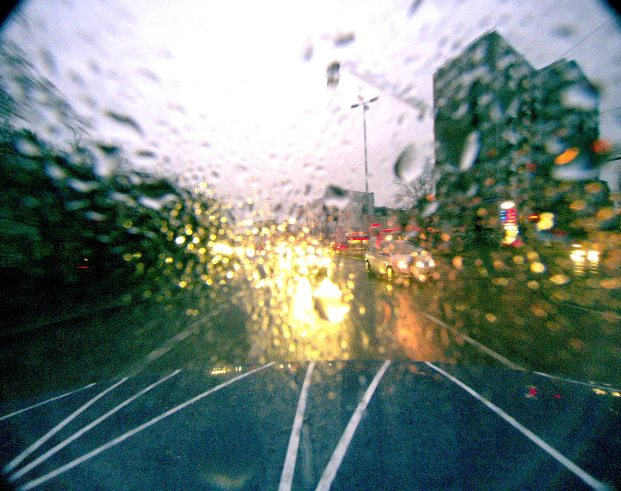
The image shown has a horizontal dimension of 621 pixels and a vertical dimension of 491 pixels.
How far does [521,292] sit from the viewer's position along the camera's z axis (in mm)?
8351

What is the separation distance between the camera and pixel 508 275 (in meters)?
8.74

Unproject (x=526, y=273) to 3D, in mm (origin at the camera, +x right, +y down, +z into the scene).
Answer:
(8138, 1043, 8364)

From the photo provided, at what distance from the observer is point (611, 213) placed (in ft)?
244

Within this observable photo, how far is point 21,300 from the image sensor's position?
611cm

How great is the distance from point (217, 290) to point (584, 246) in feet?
89.5

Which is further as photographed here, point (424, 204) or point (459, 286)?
point (424, 204)

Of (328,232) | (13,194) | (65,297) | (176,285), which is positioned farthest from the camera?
(328,232)

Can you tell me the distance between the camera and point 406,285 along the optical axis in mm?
8608

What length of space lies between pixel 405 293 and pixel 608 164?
51.5ft

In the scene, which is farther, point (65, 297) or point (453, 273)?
point (453, 273)

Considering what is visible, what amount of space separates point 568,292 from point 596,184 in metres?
90.7

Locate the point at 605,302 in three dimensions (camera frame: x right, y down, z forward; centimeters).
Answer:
(735, 141, 549)

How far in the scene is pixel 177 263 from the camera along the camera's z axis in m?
16.0

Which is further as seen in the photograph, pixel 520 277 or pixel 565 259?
pixel 565 259

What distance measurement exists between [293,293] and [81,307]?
6561 millimetres

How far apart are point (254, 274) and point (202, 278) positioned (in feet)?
9.43

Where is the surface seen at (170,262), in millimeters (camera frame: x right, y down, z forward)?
(-9070, 1077, 14601)

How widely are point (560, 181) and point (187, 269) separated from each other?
80.9 metres

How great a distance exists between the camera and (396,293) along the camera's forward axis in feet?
28.8

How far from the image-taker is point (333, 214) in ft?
91.8

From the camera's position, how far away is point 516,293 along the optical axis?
848cm

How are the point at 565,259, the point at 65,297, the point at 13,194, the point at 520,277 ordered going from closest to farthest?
the point at 13,194, the point at 65,297, the point at 520,277, the point at 565,259
